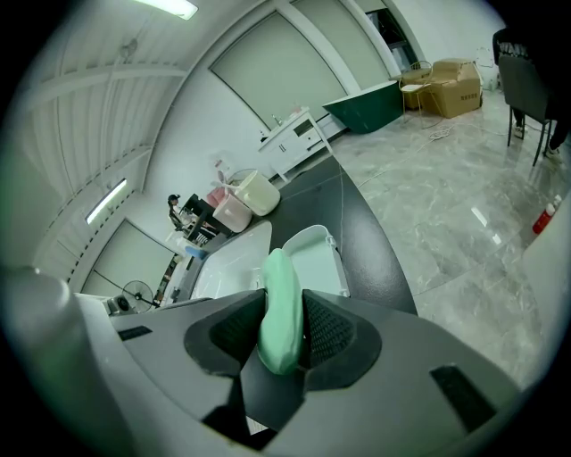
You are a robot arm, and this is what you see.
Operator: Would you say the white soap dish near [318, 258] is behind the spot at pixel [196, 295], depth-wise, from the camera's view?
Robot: no
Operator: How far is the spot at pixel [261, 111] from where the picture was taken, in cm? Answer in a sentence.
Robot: The z-distance from the camera to the spot at pixel [261, 111] is 199.1 cm.
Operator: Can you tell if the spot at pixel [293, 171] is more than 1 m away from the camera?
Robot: yes
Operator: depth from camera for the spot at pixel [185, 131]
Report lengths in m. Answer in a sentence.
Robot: The distance from the camera to the spot at pixel [185, 131] is 2.081 m.
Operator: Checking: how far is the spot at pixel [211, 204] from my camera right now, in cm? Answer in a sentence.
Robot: The z-distance from the camera to the spot at pixel [211, 204] is 230.1 cm.
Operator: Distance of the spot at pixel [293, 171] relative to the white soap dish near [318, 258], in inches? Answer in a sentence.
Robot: From the white soap dish near [318, 258] to the spot at pixel [293, 171] it is 96.9 in.
